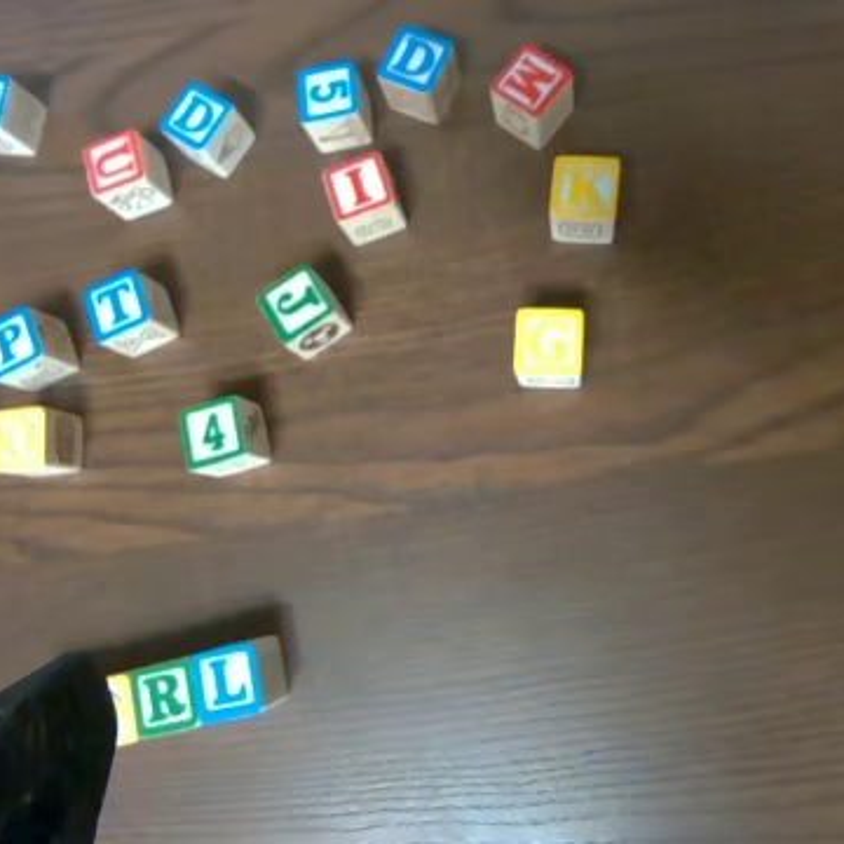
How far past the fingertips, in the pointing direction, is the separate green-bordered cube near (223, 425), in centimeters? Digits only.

24.7

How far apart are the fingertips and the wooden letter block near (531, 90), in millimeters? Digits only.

328

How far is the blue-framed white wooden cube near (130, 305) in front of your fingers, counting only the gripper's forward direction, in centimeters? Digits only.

28.6

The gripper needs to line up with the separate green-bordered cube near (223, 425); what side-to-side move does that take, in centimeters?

left: 11.7

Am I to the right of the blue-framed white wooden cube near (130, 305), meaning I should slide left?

yes

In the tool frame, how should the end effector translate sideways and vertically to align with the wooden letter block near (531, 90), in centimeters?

right: 2.5 and up: 6.4

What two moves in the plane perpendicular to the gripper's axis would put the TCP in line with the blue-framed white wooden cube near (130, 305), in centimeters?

left: 16.9 and down: 3.2

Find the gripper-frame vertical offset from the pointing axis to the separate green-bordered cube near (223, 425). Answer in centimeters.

down: 7.8

